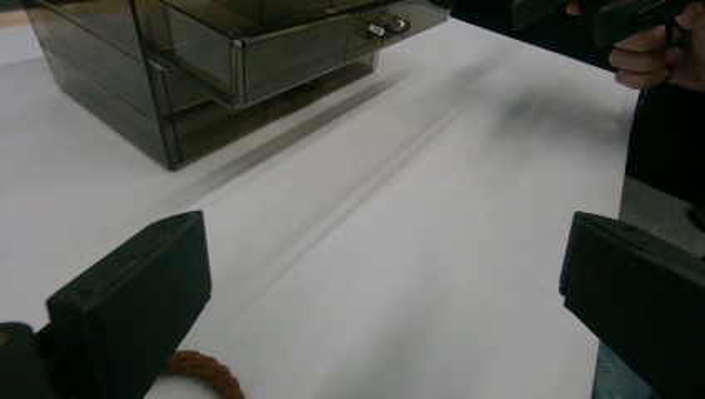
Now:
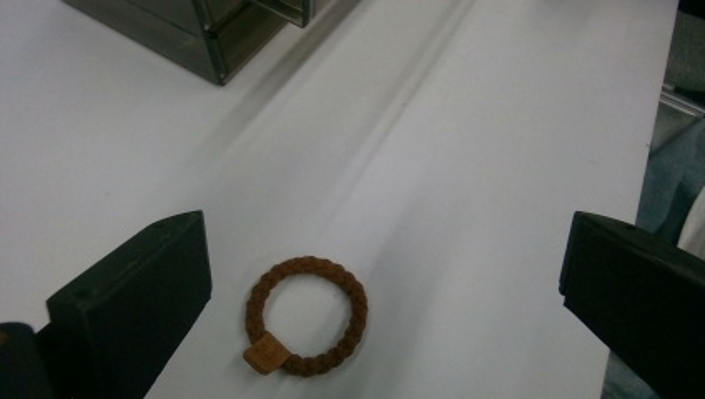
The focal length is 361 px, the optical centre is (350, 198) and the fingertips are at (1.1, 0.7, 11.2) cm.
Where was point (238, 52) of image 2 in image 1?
[197, 144]
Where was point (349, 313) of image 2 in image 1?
out of view
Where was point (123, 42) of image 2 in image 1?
[98, 125]
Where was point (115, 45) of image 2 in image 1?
[89, 126]
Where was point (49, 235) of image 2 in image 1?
out of view
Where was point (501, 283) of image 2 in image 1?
out of view
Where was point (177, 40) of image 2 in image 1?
[139, 124]
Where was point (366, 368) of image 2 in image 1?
out of view
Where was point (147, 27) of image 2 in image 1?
[117, 112]
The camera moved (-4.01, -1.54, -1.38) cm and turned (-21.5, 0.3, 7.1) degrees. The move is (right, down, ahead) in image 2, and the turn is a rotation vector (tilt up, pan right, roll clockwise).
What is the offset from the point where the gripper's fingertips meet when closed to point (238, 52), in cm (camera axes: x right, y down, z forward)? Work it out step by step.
In image 1: (197, 144)
Lens distortion: small
Corrected for the turn = (197, 144) rotated by (21.5, -0.3, -7.1) degrees = (159, 13)
Shift in x = 159 - 238 = -79 px
Pixels from centre = 159 - 350 = -191 px
Depth = (focal length * move right - pixels from centre * move ahead) / shift = (361 * (-4.01) - (-191) * (-1.38)) / (-79) = (-1447.61 - 263.58) / (-79) = -1711.19 / (-79) = 21.7 cm
Right of the camera = (x - centre x) * depth / focal length = (238 - 350) * 21.7 / 361 = -6.7 cm
Down from the camera = (y - centre y) * depth / focal length = (52 - 198) * 21.7 / 361 = -8.8 cm
Offset = (right, down, depth) - fingertips = (-6.7, -8.8, 21.7) - (1.1, 0.7, 11.2) = (-7.8, -9.5, 10.5) cm
Between the fingers? no
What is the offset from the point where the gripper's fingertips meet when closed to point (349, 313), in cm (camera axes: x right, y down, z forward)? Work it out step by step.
In image 1: out of view, so can't triangulate
Depth: about 16.7 cm
Right of the camera = (x - centre x) * depth / focal length = (349 - 350) * 16.7 / 361 = 0.0 cm
Down from the camera = (y - centre y) * depth / focal length = (313 - 198) * 16.7 / 361 = 5.3 cm
Offset = (right, down, depth) - fingertips = (0.0, 5.3, 16.7) - (1.1, 0.7, 11.2) = (-1.1, 4.6, 5.5) cm
Between the fingers? no
